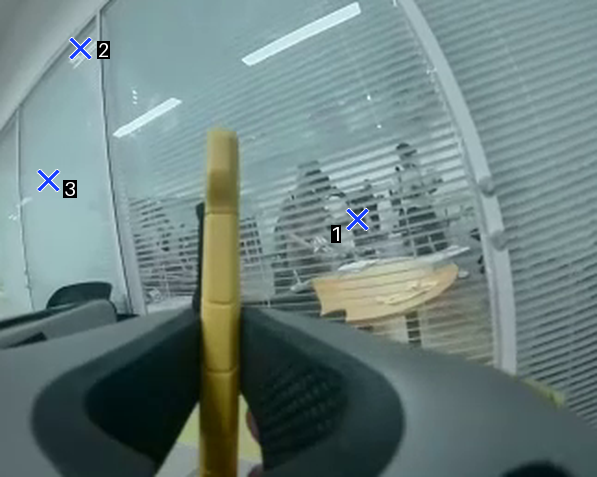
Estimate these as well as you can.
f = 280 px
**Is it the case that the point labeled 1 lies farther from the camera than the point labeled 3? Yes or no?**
no

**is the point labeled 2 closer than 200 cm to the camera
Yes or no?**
yes

